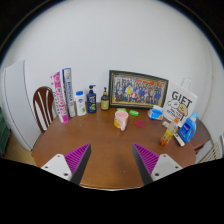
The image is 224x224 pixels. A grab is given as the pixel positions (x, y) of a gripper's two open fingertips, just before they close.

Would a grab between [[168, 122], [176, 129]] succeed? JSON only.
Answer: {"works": false, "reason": "misses"}

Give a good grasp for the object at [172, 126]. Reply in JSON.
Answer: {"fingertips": [[171, 119], [179, 125]]}

